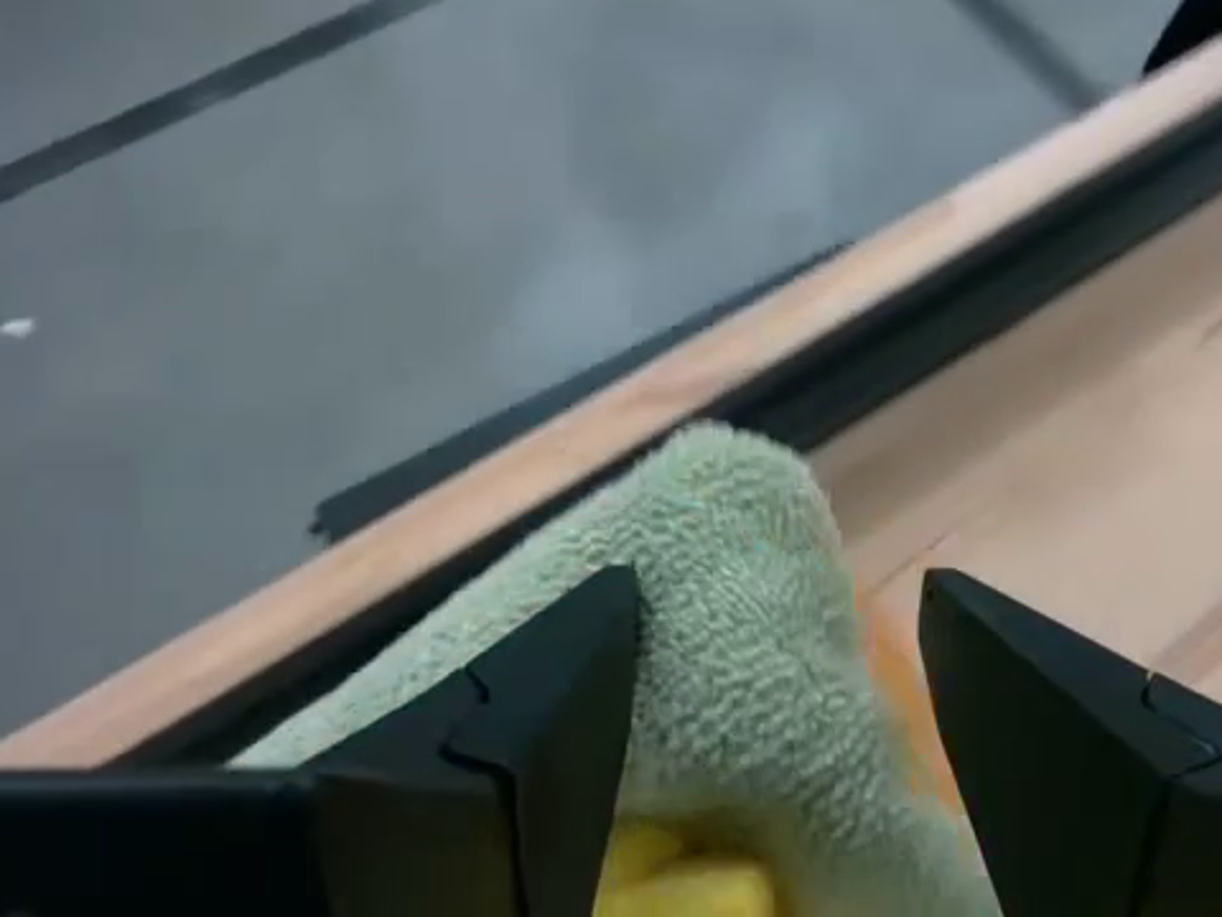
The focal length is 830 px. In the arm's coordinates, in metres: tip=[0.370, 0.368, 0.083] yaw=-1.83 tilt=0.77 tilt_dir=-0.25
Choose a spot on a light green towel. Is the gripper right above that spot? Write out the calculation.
Light green towel: at (726, 625)
Spot straight below the gripper: (794, 609)
Gap right in the image ≈ -0.009 m
Gap up in the image ≈ -0.004 m
Image right, in the arm's axes = (cos(yaw), sin(yaw)) = (cos(-1.83), sin(-1.83)) = (-0.256, -0.967)
Image up, in the arm's axes = (-sin(yaw), cos(yaw)) = (0.967, -0.256)
Move = gap right × image right + gap up × image up = -0.009 × (-0.256, -0.967) + (-0.004) × (0.967, -0.256) = (-0.002, 0.010) m
Goal = tip + move = (0.370, 0.368) + (-0.002, 0.010) = (0.368, 0.378) m
Distance to move = √((-0.002)² + 0.010²) = 0.010 m
Lined up (within 0.02 m)? 0.010 < 0.02, so yes
